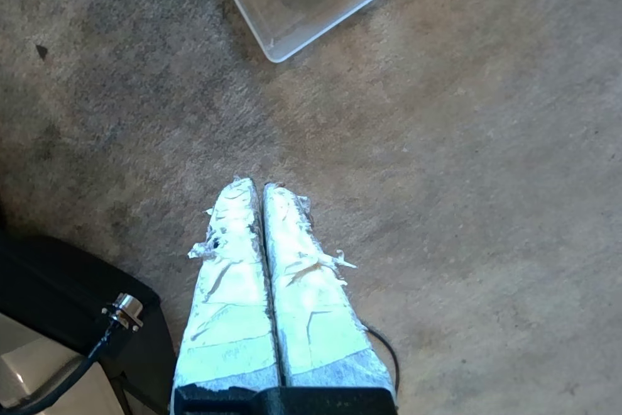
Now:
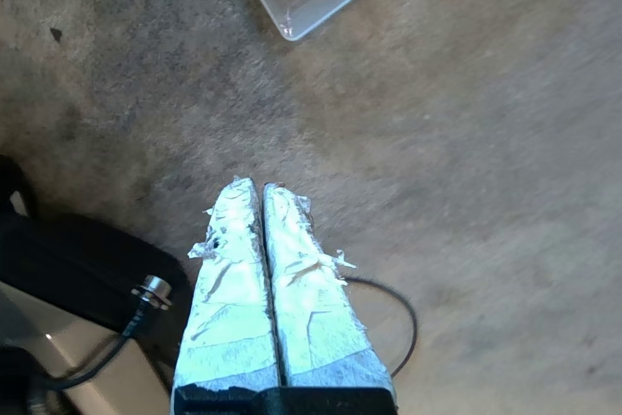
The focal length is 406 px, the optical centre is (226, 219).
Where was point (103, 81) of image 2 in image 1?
[86, 100]
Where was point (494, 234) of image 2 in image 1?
[473, 271]
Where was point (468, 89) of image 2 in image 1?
[443, 124]
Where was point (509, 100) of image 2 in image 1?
[482, 137]
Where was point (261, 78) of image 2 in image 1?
[244, 104]
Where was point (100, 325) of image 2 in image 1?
[64, 345]
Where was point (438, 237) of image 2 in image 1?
[418, 273]
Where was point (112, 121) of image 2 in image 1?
[92, 141]
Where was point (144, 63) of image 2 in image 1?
[128, 85]
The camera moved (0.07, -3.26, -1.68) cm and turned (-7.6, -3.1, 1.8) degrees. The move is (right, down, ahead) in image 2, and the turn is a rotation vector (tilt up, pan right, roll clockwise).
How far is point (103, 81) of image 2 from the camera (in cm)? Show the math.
In image 1: (86, 100)
Lens distortion: small
Without the rotation = (86, 100) rotated by (7.6, 3.1, -1.8) degrees = (99, 46)
Disparity in y = 46 - 81 = -35 px
Pixels from centre = 46 - 219 = -173 px
Depth = (focal length * move down - pixels from centre * move ahead) / disparity = (406 * (-3.26) - (-173) * (-1.68)) / (-35) = (-1323.56 - 290.64) / (-35) = -1614.2 / (-35) = 46.1 cm
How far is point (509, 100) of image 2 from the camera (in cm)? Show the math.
In image 1: (482, 137)
Lens distortion: small
Without the rotation = (482, 137) rotated by (7.6, 3.1, -1.8) degrees = (521, 66)
Disparity in y = 66 - 100 = -34 px
Pixels from centre = 66 - 219 = -153 px
Depth = (focal length * move down - pixels from centre * move ahead) / disparity = (406 * (-3.26) - (-153) * (-1.68)) / (-34) = (-1323.56 - 257.04) / (-34) = -1580.6 / (-34) = 46.5 cm
